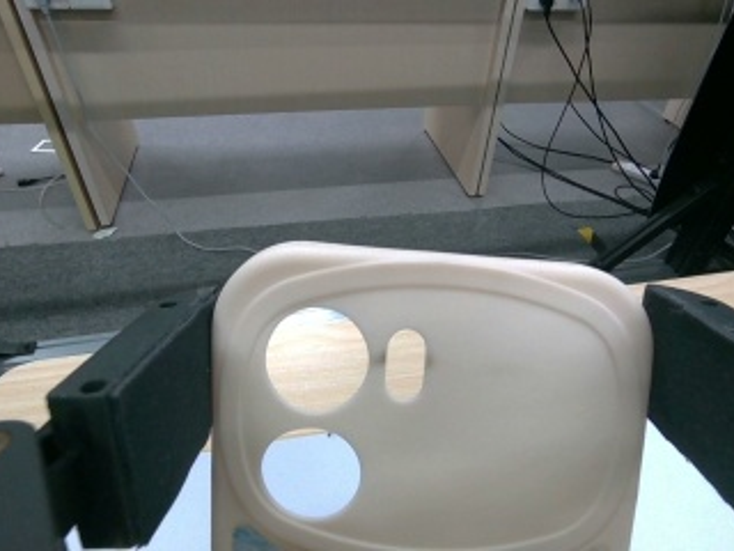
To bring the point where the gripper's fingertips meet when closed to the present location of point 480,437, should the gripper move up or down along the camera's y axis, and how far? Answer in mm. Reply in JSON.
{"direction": "down", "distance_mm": 23}

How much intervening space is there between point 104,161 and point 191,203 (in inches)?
10.79

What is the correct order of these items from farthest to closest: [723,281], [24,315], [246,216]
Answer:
[246,216]
[24,315]
[723,281]

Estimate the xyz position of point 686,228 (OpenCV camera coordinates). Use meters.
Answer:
(0.875, -0.128, 1.316)

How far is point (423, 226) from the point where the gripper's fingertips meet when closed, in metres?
1.473

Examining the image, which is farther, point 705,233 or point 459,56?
point 459,56

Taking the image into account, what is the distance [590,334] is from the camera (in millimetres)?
87

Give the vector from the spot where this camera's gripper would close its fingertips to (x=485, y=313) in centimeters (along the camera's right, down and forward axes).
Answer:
(0.6, 0.0, -2.4)

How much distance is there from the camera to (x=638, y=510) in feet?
0.751

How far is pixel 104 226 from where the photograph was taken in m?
1.525

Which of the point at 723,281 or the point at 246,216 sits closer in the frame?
the point at 723,281

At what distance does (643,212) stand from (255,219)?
4.226 feet

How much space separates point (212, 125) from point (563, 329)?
87.39 inches

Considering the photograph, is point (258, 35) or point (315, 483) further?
point (258, 35)

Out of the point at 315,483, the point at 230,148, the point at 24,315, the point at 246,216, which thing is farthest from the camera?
the point at 230,148

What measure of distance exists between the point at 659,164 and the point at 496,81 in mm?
887

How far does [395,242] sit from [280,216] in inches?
15.21

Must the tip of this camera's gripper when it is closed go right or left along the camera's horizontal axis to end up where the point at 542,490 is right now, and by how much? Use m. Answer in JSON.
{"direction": "right", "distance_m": 0.018}

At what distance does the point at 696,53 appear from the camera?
58.39 inches

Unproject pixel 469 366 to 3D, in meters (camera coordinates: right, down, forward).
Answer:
(0.019, 0.016, 0.090)

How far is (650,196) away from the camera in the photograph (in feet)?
5.502

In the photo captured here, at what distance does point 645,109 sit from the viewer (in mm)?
2341

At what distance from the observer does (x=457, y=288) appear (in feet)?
0.288

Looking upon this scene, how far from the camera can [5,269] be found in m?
1.367

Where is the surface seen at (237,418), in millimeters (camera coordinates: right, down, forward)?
(-24, 26, 92)

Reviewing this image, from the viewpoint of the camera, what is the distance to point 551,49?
4.620ft

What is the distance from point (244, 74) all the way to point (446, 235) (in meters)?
0.739
